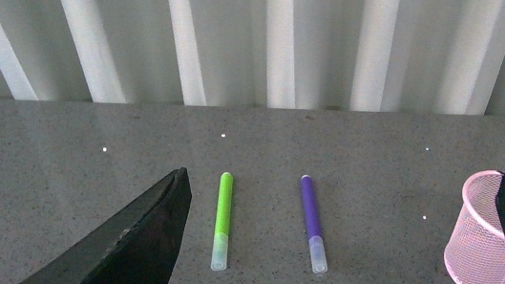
wrist camera vertical offset from the tool axis to the purple pen at pixel (311,222)
Give it in mm. Just the number. Positive means up. -263
The purple pen at pixel (311,222) sideways from the fingers: how far? Give it in mm. Just the number. Positive means right. -2
Estimate depth: the purple pen at pixel (311,222). Give it in mm. Just the number. 435
